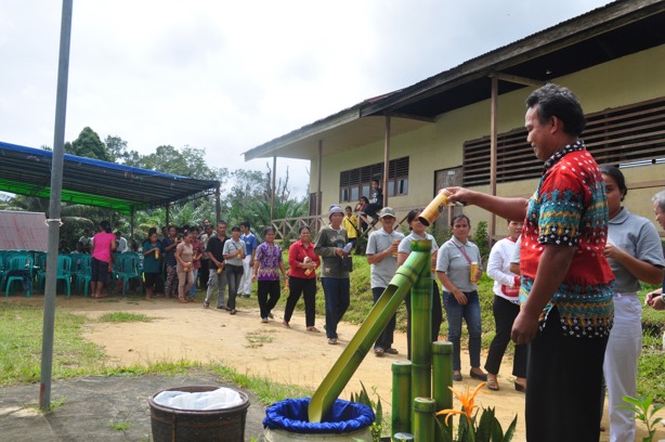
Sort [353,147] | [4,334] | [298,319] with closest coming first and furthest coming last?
[4,334]
[298,319]
[353,147]

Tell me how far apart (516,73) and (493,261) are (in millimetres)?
7047

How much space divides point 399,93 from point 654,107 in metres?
5.15

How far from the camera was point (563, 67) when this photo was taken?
1105cm

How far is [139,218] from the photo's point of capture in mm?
29328

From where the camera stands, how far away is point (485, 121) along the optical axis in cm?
1336

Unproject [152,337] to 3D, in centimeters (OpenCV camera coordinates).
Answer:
(-256, 165, 772)

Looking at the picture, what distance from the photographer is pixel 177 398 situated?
262 centimetres

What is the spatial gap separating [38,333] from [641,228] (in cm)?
725

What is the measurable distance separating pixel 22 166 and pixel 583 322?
50.7 ft

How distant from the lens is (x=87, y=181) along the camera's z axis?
1602cm

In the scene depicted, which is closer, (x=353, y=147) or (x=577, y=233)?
(x=577, y=233)

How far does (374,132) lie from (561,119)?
1490cm

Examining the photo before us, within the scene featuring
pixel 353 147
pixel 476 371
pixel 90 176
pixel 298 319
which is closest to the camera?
pixel 476 371

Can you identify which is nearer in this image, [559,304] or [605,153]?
[559,304]

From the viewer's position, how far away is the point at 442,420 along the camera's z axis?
198 centimetres

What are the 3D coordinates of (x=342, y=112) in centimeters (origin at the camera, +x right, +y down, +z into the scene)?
(27, -290, 1446)

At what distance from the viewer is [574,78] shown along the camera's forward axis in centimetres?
1127

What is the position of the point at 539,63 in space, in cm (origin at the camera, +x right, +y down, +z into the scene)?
(408, -310, 1070)

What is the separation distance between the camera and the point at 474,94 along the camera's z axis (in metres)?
13.2

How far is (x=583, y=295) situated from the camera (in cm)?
197

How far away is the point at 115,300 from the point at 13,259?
234 centimetres

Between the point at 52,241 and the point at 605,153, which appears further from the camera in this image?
the point at 605,153
